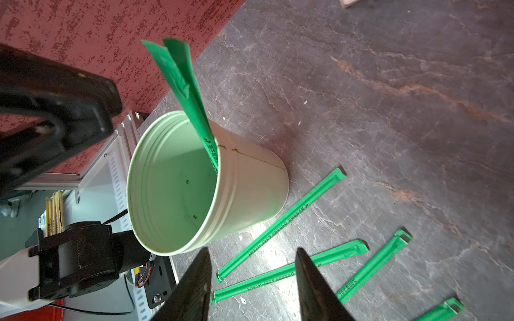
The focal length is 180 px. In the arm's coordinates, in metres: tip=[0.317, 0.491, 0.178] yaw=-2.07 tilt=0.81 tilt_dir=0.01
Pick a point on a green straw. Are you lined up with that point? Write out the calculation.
Green straw: pixel (336, 176)
Spot straight below the gripper: (310, 226)
Error right in the picture ≈ 0.035 m
Error up in the picture ≈ 0.057 m
Picture right, in the arm's axes = (cos(yaw), sin(yaw)) = (cos(-2.07), sin(-2.07)) = (-0.479, -0.878)
Picture up, in the arm's axes = (-sin(yaw), cos(yaw)) = (0.878, -0.479)
Move = error right · picture right + error up · picture up = 0.035 · (-0.479, -0.878) + 0.057 · (0.878, -0.479) = (0.033, -0.058) m
New position = tip + move = (0.317, 0.491) + (0.033, -0.058) = (0.350, 0.433) m
Distance to move = √(0.033² + (-0.058)²) = 0.067 m
Lined up (within 0.02 m)? 0.067 ≥ 0.02, so no
